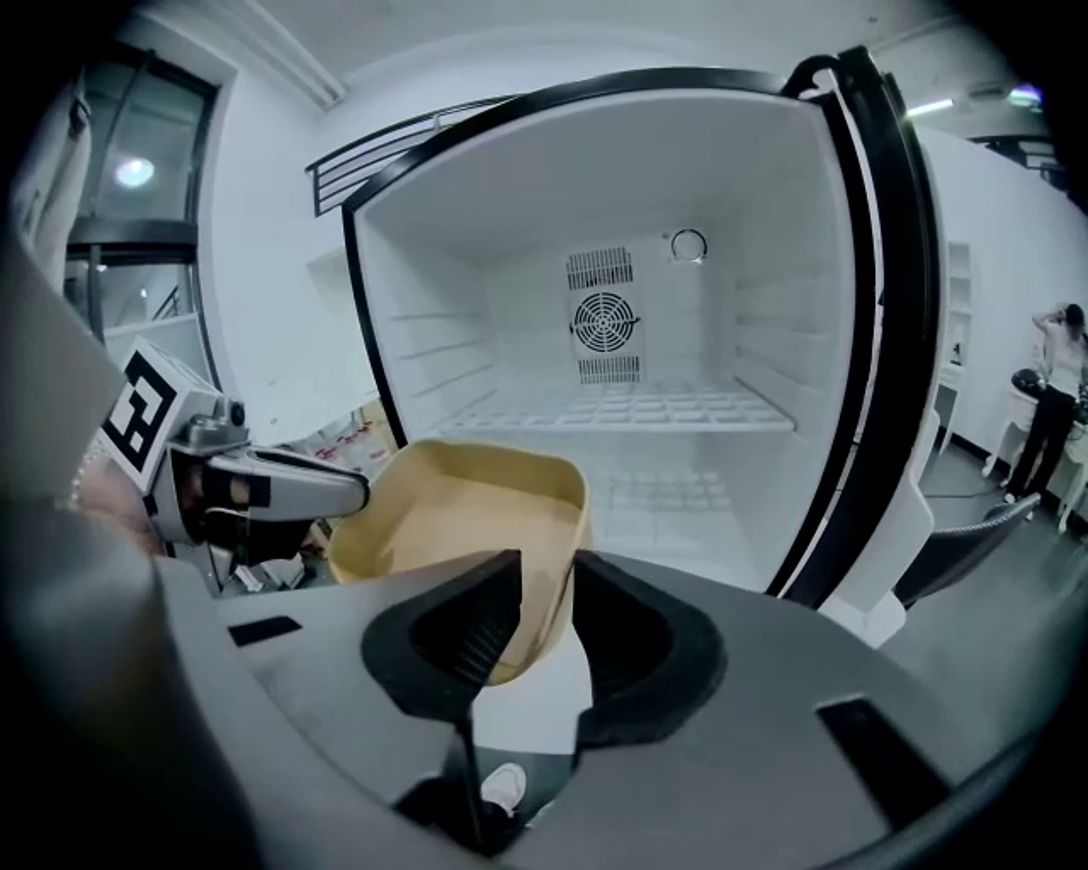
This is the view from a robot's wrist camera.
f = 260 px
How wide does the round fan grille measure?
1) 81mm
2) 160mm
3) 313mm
1)
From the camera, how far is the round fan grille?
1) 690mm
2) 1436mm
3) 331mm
3)
